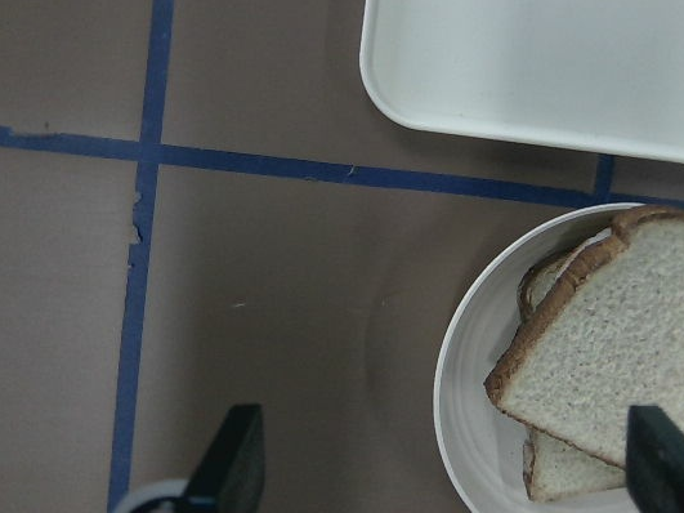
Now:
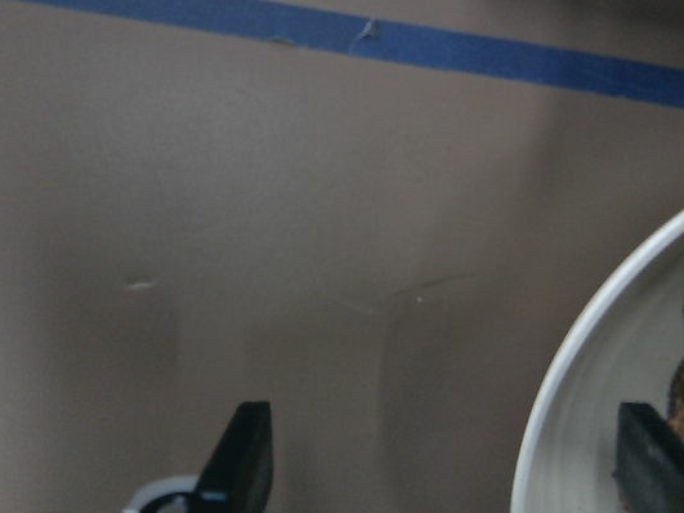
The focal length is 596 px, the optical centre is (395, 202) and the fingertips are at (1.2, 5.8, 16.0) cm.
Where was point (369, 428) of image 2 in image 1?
[359, 375]
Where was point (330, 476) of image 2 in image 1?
[339, 405]
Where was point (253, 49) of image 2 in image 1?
[296, 183]
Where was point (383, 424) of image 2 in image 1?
[367, 372]
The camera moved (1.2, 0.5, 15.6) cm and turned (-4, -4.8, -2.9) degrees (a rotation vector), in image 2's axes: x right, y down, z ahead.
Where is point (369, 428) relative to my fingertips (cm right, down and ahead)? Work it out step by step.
Match in image 1: (359, 375)
Lens distortion: small
Corrected for the turn = (359, 375) rotated by (4, 4.8, 2.9) degrees = (402, 330)
Parallax in y = 330 - 428 = -98 px
Pixels from centre = 330 - 202 = 128 px
Depth = (focal length × move down - pixels from centre × move ahead) / parallax = (596 × 0.5 - 128 × 15.6) / (-98) = (298 - 1996.8) / (-98) = -1698.8 / (-98) = 17.3 cm
Right of the camera = (x - centre x) × depth / focal length = (369 - 395) × 17.3 / 596 = -0.8 cm
Down from the camera = (y - centre y) × depth / focal length = (428 - 202) × 17.3 / 596 = 6.6 cm
From the fingertips = (right, down, depth) - fingertips = (-0.8, 6.6, 17.3) - (1.2, 5.8, 16.0) = (-2.0, 0.8, 1.3) cm
Would the fingertips close on that exact spot? maybe
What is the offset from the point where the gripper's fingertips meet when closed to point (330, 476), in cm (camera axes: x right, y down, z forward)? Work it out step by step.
Match in image 1: (339, 405)
Lens distortion: small
Corrected for the turn = (339, 405) rotated by (4, 4.8, 2.9) degrees = (381, 357)
Parallax in y = 357 - 476 = -119 px
Pixels from centre = 357 - 202 = 155 px
Depth = (focal length × move down - pixels from centre × move ahead) / parallax = (596 × 0.5 - 155 × 15.6) / (-119) = (298 - 2418) / (-119) = -2120 / (-119) = 17.8 cm
Right of the camera = (x - centre x) × depth / focal length = (330 - 395) × 17.8 / 596 = -1.9 cm
Down from the camera = (y - centre y) × depth / focal length = (476 - 202) × 17.8 / 596 = 8.2 cm
From the fingertips = (right, down, depth) - fingertips = (-1.9, 8.2, 17.8) - (1.2, 5.8, 16.0) = (-3.1, 2.4, 1.8) cm
Would the fingertips close on that exact spot? no
